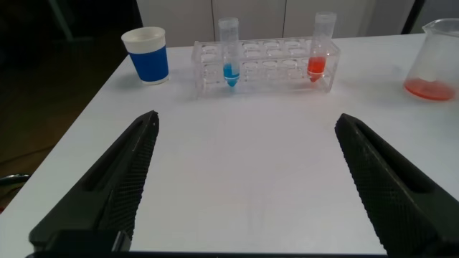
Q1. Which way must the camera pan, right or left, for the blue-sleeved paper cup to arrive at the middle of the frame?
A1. left

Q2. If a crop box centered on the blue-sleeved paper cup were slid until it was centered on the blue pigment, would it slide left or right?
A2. right

